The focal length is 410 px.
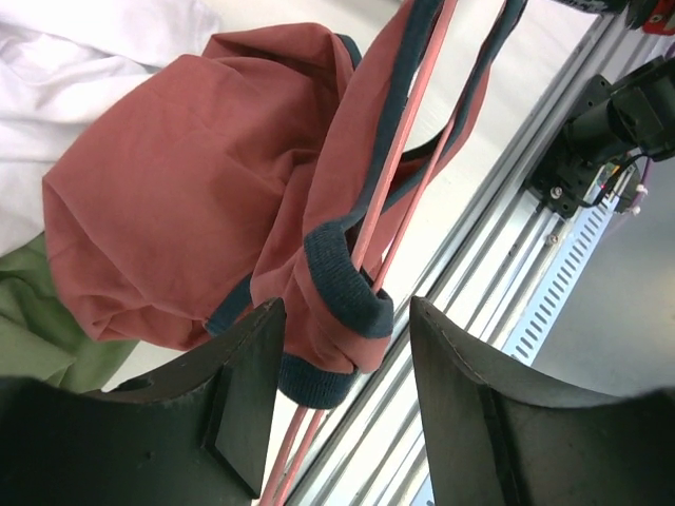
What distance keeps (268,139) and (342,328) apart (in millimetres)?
204

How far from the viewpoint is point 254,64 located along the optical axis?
1.085 feet

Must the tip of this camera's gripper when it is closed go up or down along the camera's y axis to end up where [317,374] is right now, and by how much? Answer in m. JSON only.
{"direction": "down", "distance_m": 0.026}

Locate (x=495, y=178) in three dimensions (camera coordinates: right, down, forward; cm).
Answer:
(17.2, -8.5, 46.3)

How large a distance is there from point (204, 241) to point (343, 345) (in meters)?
0.18

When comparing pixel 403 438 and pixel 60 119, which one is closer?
pixel 60 119

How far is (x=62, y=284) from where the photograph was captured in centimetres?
28.3

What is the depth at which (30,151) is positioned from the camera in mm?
272

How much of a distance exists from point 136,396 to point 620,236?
57.4cm

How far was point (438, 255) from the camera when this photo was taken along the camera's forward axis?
427 millimetres

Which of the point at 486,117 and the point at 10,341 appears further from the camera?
the point at 486,117

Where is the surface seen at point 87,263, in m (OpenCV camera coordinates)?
(-0.178, 0.006, 0.283)

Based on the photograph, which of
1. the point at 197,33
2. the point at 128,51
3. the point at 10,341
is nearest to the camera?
the point at 10,341

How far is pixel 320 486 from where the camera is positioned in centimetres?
35.8

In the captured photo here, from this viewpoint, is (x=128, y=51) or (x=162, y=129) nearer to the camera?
(x=162, y=129)

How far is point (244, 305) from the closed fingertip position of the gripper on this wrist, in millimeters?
172

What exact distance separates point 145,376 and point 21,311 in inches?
11.31

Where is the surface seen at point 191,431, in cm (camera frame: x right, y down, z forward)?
(-2.4, 2.8, 6.5)

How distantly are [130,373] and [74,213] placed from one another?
0.14 meters

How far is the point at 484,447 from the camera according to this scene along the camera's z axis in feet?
0.22

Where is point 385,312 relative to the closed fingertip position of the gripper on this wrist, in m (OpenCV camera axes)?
(0.015, 0.003, 0.005)

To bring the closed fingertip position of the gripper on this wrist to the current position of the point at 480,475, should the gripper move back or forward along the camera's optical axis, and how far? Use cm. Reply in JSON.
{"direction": "back", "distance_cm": 7.8}

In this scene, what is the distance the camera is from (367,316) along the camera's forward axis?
0.15 metres

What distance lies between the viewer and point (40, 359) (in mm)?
270

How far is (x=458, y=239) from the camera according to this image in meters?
0.44

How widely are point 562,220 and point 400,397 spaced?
28.1 centimetres

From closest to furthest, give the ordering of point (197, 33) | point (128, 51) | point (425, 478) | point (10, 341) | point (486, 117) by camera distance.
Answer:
point (10, 341), point (128, 51), point (197, 33), point (425, 478), point (486, 117)
